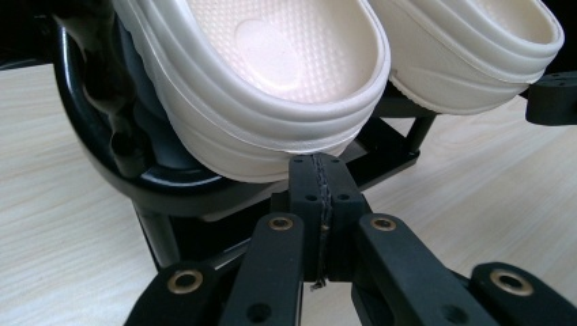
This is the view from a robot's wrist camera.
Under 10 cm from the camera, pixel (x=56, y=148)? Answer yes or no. no
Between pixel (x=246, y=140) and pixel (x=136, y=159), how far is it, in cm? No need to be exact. 6 cm
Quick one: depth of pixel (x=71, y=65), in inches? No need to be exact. 5 in
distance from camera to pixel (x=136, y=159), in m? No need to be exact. 0.13 m
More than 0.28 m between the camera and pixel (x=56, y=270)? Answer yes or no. no
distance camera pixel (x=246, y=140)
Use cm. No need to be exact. 9 cm
